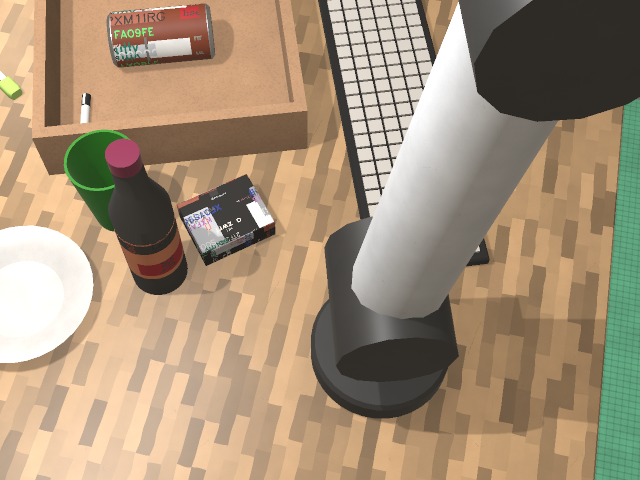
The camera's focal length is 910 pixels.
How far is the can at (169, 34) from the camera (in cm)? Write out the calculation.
Real size ~ 12.2 cm
Edges: (108, 40), (212, 30)
Size in the image = sqrt((212 - 108)**2 + (40 - 30)**2) = 104 px
Distance = focal length * real size / size in the image = 910 * 12.2 / 104 = 106.8 cm
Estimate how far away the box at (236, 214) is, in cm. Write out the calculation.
Real size ~ 8.8 cm
Edges: (190, 236), (262, 202)
Size in the image = sqrt((262 - 190)**2 + (236 - 202)**2) = 80 px
Distance = focal length * real size / size in the image = 910 * 8.8 / 80 = 100.1 cm
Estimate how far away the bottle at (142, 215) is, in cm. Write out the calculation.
Real size ~ 5.7 cm
Edges: (113, 226), (171, 206)
Size in the image = sqrt((171 - 113)**2 + (226 - 206)**2) = 61 px
Distance = focal length * real size / size in the image = 910 * 5.7 / 61 = 85.0 cm
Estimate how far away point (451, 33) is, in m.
0.517
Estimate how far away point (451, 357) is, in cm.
80.6
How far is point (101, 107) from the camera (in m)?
1.088
